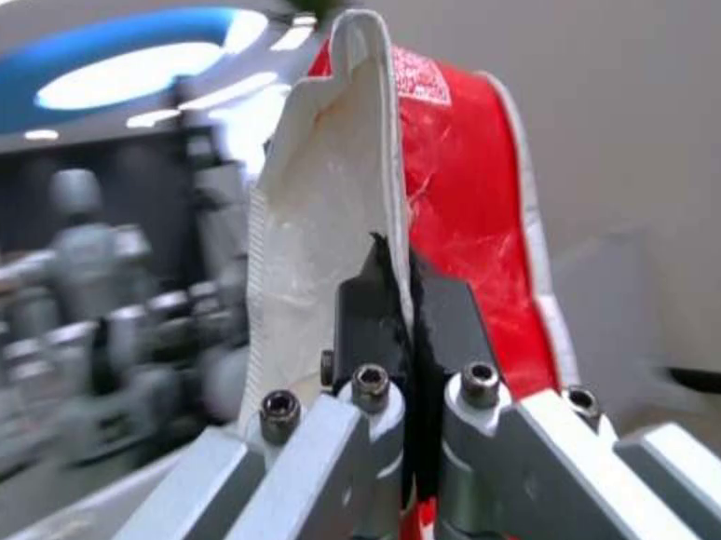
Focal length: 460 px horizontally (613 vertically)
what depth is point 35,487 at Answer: 6.6 feet
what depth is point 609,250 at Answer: 4.2 feet
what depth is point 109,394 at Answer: 7.2 feet
